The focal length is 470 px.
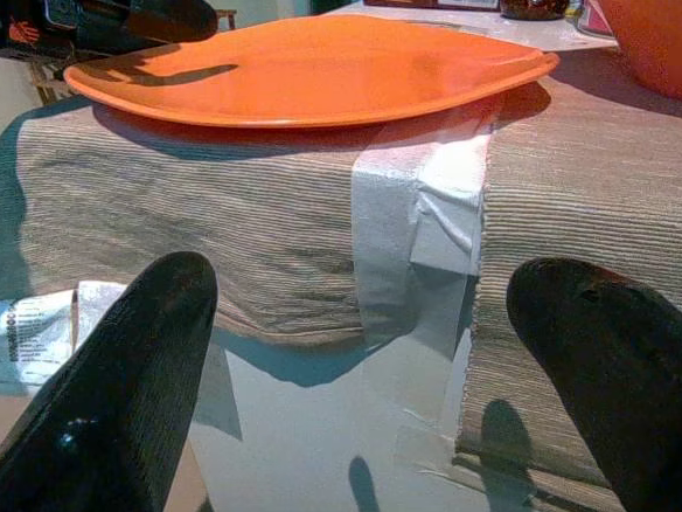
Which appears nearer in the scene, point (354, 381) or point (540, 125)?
point (540, 125)

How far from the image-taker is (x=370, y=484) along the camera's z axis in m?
0.320

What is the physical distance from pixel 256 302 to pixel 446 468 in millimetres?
153

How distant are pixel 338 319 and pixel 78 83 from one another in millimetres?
150

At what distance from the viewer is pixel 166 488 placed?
72 mm

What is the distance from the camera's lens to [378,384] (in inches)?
10.13

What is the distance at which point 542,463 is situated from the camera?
0.670 ft

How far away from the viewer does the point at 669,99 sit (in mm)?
226

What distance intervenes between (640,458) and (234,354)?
0.845 ft

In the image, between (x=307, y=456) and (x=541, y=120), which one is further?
(x=307, y=456)

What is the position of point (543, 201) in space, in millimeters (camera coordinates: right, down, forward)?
(63, -17, 148)

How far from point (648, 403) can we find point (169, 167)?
184mm

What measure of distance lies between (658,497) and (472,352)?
11.7 centimetres

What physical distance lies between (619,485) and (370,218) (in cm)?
11.5

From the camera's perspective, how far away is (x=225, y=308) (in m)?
0.229

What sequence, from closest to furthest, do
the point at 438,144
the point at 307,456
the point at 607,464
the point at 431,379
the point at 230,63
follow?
the point at 607,464
the point at 438,144
the point at 431,379
the point at 230,63
the point at 307,456

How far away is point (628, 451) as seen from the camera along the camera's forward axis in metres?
0.072

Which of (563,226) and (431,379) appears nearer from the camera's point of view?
(563,226)

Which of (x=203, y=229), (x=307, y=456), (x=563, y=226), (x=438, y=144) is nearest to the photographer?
(x=563, y=226)

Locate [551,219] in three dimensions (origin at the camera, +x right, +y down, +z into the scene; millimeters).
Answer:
(65, -11, 147)

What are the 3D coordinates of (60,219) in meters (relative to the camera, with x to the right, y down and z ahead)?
(-0.146, -0.019, 0.241)

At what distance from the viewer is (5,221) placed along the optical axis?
24.5cm

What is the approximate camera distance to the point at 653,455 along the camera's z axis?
67 mm
